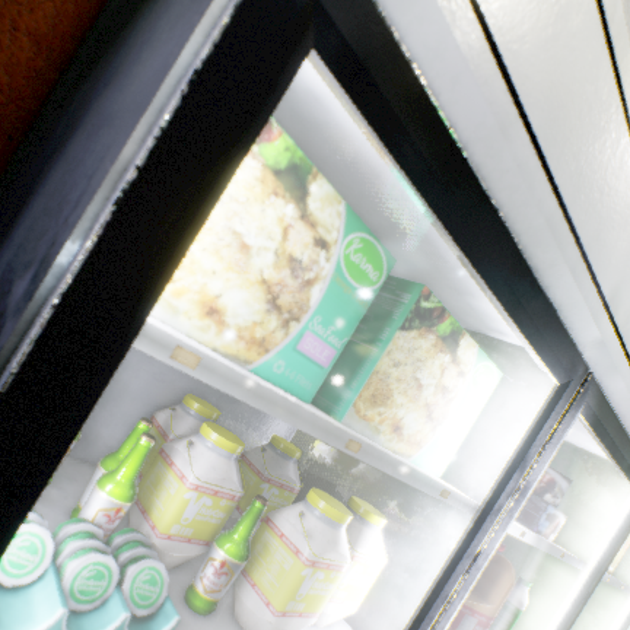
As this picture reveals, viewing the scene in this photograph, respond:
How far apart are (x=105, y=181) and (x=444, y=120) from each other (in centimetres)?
40

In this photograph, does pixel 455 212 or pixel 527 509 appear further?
pixel 527 509

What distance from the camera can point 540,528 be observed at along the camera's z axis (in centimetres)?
155

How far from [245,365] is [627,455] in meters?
1.31

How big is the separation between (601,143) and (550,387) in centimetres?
54

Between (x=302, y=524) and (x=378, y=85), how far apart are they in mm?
696

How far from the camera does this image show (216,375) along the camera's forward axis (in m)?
0.53

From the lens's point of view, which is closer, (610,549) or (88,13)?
(88,13)

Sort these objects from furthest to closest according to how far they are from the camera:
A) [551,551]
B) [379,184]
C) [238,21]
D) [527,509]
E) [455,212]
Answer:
[527,509] > [551,551] > [379,184] > [455,212] > [238,21]

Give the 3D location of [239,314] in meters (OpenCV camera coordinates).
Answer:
(-0.11, 0.00, 0.65)

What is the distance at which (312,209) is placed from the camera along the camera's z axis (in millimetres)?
688

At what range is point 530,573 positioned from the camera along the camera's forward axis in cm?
178

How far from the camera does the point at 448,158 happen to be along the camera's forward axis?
24.3 inches

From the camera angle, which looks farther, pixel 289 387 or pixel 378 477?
pixel 378 477

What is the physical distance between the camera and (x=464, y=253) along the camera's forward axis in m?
0.70

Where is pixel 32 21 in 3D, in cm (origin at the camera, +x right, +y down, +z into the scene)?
(-62, -63, 106)

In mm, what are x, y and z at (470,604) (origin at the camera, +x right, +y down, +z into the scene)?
(475, 894, 1375)

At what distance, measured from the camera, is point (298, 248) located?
689mm

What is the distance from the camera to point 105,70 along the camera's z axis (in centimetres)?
67

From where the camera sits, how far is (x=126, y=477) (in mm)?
743

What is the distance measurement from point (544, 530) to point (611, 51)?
1.44 metres

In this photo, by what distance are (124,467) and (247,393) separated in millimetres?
342

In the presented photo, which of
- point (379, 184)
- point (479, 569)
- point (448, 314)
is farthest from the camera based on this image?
point (479, 569)
